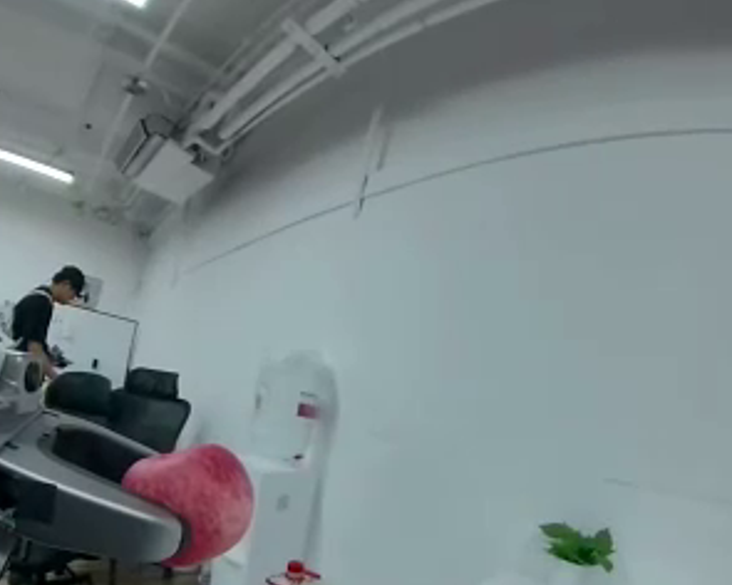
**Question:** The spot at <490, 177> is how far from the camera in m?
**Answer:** 1.37

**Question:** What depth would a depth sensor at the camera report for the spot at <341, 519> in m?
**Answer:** 1.24

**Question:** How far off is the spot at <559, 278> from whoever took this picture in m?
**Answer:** 1.04

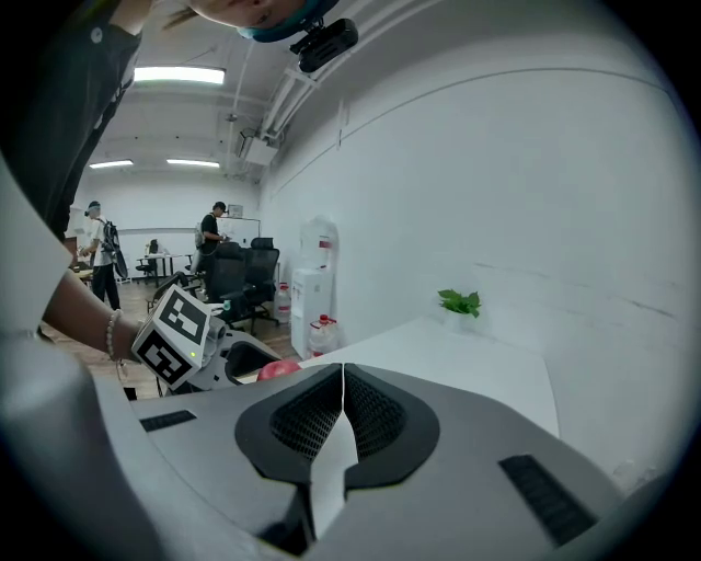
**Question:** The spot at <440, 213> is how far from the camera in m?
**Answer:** 0.72

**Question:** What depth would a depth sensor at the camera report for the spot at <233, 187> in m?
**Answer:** 3.41

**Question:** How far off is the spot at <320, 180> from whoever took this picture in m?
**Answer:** 1.53

